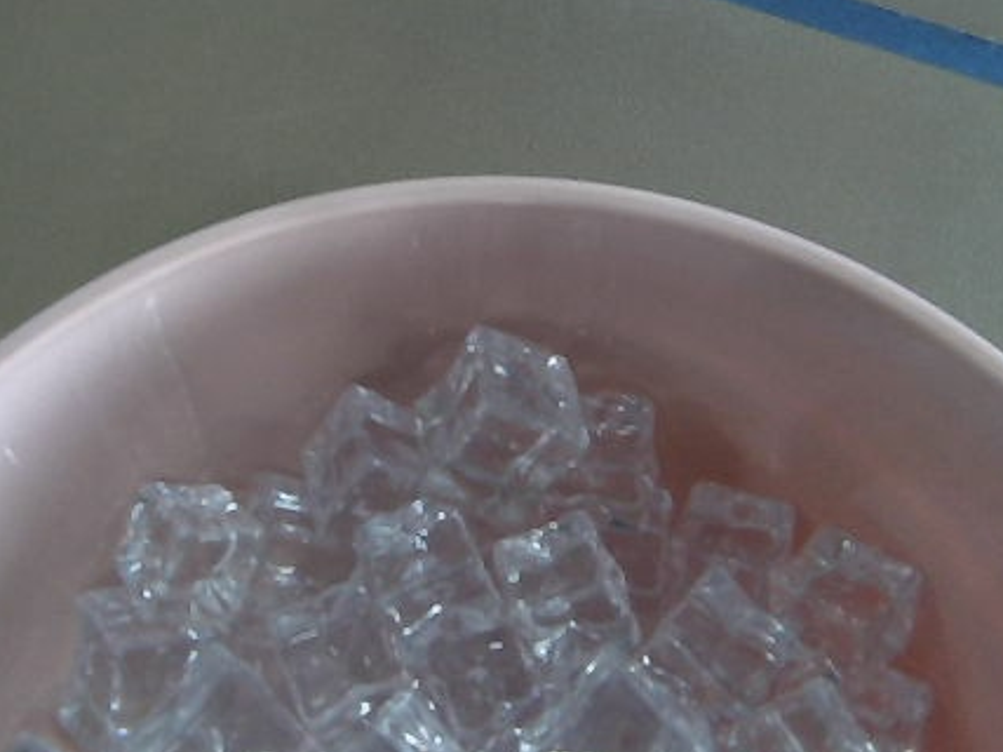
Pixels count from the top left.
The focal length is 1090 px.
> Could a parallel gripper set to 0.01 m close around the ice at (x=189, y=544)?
No
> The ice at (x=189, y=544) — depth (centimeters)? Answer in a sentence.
The camera is separated from the ice at (x=189, y=544) by 19.1 cm.
